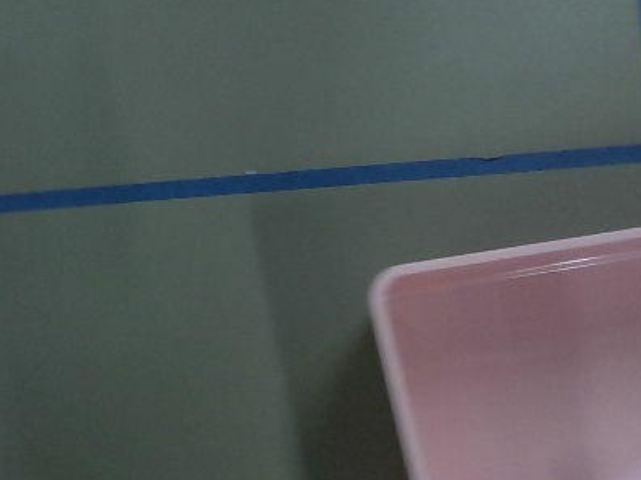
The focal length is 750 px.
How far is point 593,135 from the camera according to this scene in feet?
1.371

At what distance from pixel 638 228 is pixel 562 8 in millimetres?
131

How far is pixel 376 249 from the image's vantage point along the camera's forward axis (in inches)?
16.19

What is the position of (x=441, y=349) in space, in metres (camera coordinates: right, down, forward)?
(0.064, 0.058, 0.404)

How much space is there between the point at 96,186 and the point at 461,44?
214 millimetres

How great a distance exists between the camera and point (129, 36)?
1.383 ft

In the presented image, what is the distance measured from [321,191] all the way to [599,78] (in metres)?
0.162

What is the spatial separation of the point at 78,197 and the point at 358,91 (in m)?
0.165

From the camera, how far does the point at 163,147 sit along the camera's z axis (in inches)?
16.38

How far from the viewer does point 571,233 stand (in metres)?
0.414

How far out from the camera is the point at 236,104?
0.418m

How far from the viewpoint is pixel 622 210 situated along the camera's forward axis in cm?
41.4

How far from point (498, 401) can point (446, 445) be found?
0.119ft

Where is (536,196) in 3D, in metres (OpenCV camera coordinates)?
(0.116, -0.023, 0.415)

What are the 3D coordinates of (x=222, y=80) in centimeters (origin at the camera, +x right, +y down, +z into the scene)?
(-5.4, -8.8, 42.0)

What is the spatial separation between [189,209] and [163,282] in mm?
43

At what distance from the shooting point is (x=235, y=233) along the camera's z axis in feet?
1.351

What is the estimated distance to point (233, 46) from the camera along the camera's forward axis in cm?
42.1
